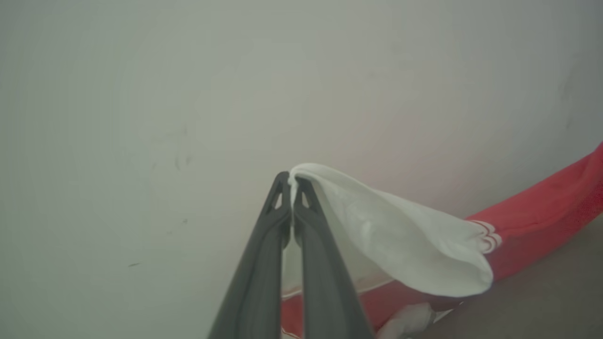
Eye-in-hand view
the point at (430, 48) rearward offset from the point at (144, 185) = 39mm
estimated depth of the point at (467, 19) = 300mm
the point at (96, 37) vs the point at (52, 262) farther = the point at (52, 262)
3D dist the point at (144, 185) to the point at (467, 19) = 458mm
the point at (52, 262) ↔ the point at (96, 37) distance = 261mm
